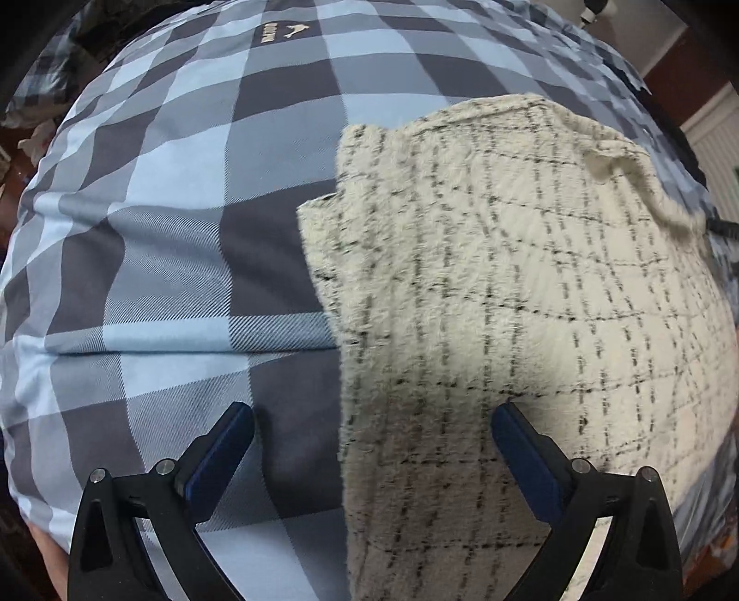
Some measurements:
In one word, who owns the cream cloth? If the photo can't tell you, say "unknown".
Unknown
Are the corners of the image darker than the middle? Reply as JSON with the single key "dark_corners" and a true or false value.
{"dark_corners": true}
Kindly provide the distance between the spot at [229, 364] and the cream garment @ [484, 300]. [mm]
119
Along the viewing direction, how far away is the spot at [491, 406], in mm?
111
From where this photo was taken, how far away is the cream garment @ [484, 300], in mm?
119
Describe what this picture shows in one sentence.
A two-jawed gripper is held over a cream textured cloth with dark broken lines, which lies on blue, grey and dark checked bedding.
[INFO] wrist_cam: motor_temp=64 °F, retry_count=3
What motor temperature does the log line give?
The log line gives a motor temperature of 64 °F.
